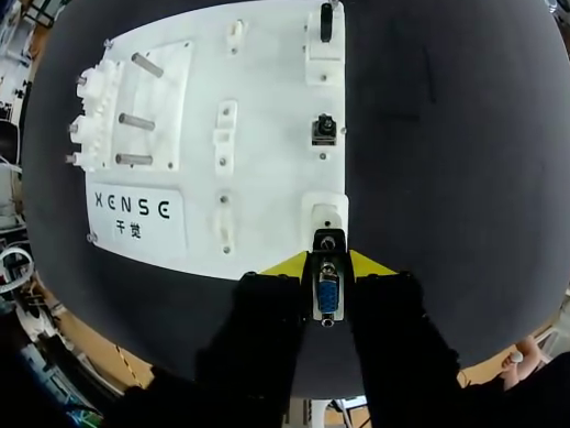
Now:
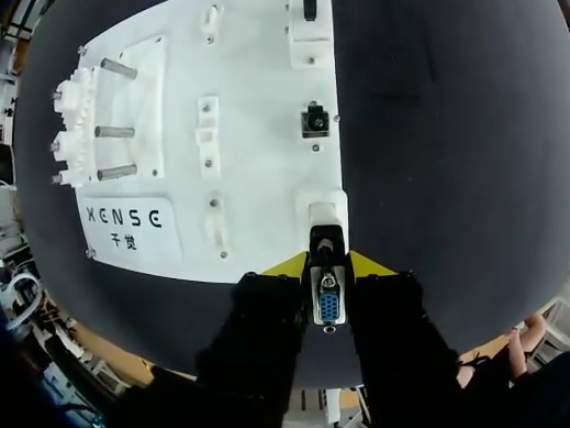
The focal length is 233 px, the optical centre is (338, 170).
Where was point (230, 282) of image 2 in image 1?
[231, 278]
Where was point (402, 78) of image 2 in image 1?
[405, 99]
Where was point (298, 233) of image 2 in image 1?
[301, 232]
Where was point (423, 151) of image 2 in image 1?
[421, 166]
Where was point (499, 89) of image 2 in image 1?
[496, 112]
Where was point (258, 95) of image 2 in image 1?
[274, 104]
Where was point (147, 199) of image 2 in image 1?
[159, 190]
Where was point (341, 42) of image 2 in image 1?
[351, 62]
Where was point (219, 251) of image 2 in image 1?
[222, 246]
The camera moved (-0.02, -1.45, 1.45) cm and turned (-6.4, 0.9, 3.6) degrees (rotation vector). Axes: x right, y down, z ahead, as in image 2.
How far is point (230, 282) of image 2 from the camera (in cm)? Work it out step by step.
Match in image 1: (231, 278)
Lens distortion: too large to triangulate
Depth ≈ 16.4 cm
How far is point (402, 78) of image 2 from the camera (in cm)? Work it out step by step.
Match in image 1: (405, 99)
Lens distortion: too large to triangulate
Depth ≈ 17.4 cm
